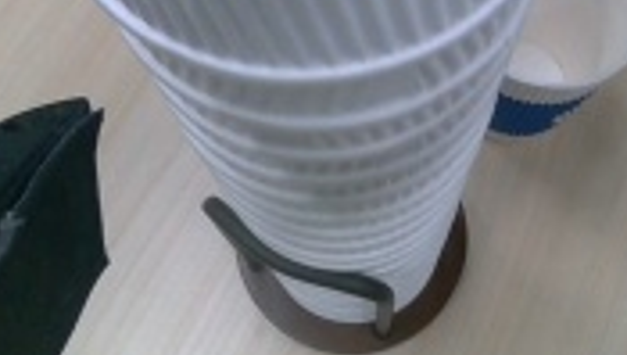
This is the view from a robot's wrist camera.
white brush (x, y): white brush not visible
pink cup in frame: false
the surface at column 238, row 234 observed depth (mm): 246
the single cup depth value (mm): 363
